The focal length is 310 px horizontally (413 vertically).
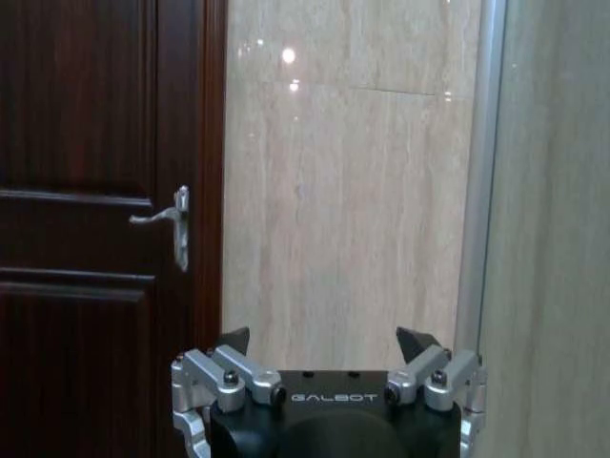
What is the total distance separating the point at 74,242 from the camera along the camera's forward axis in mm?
722

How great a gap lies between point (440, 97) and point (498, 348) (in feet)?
1.304

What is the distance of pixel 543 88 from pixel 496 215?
0.624 feet

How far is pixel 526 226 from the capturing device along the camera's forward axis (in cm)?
59.6

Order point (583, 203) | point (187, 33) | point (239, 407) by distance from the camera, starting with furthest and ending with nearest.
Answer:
1. point (187, 33)
2. point (583, 203)
3. point (239, 407)

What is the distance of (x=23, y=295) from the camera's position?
73.6 centimetres

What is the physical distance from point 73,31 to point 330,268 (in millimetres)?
698

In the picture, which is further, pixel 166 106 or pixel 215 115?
pixel 166 106

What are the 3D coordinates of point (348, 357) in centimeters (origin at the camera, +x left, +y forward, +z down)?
(-8.6, 65.5, 19.4)

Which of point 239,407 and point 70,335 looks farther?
point 70,335

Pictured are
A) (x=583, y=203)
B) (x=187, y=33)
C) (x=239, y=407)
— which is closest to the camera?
(x=239, y=407)

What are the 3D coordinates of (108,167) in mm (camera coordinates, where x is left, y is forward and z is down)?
(464, 707, -119)

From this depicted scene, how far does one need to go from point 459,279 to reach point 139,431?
81.0 cm

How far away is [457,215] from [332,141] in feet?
0.924

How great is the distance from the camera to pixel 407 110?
1.997 ft

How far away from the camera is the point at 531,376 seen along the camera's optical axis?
63.2cm

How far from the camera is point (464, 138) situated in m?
0.613

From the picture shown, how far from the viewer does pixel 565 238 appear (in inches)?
22.85

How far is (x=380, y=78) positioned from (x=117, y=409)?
2.780 ft

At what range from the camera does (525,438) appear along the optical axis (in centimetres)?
64.5

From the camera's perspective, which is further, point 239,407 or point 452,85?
point 452,85

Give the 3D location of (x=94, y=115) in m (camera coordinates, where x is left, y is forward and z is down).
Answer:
(0.490, 0.699, -0.206)

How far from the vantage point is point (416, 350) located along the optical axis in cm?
17.0
